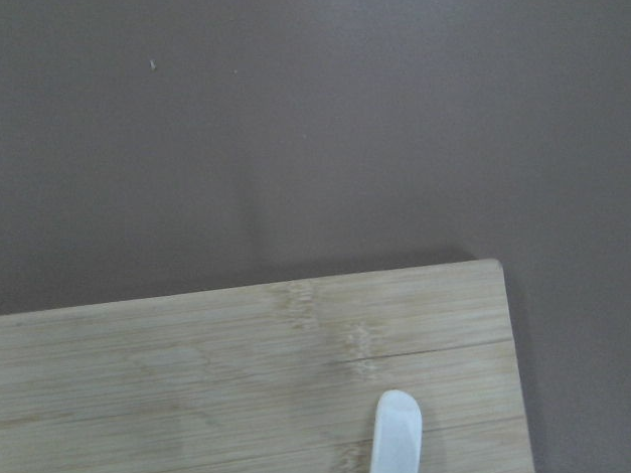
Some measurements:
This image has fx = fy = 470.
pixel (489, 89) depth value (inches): 9
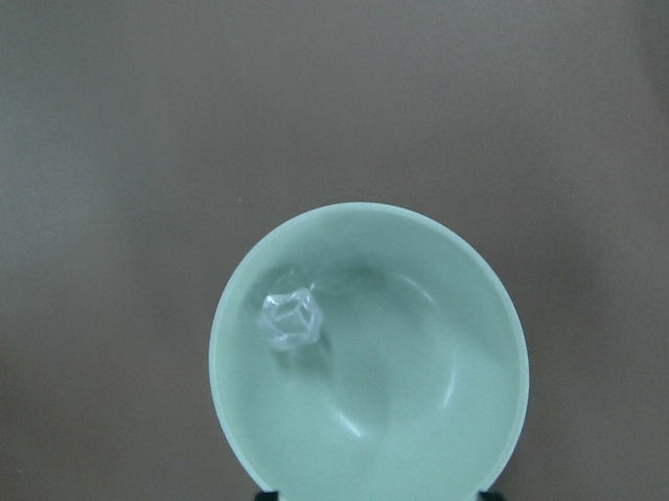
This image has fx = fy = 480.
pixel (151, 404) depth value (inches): 11
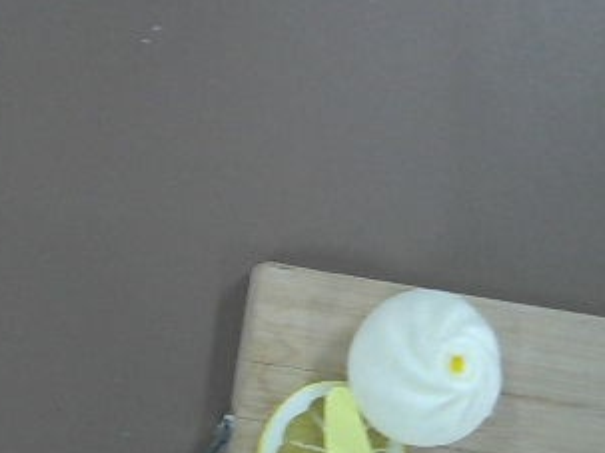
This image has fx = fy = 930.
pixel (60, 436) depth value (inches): 14
